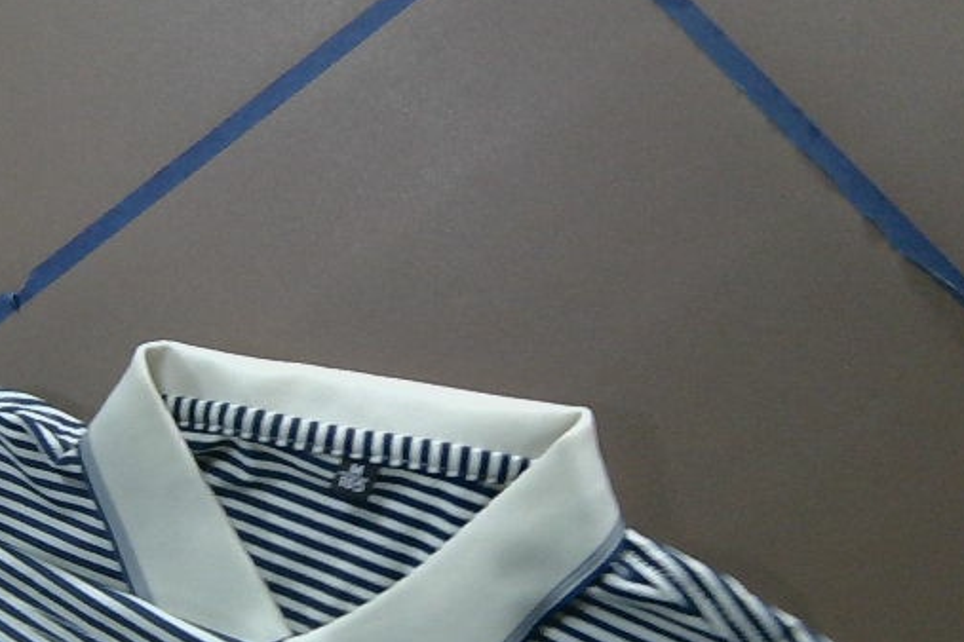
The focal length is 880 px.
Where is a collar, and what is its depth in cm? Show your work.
Position in the image: (443, 625)
Opposite edges: (95, 488), (598, 568)
Size in the image = √((598 - 95)² + (568 - 488)²) = 509 px
True size ≈ 17.6 cm
Depth = focal length · true size / size in the image = 880 · 17.6 / 509 = 30.4 cm
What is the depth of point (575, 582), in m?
0.277
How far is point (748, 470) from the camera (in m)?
0.288
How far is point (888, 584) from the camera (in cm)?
27.4
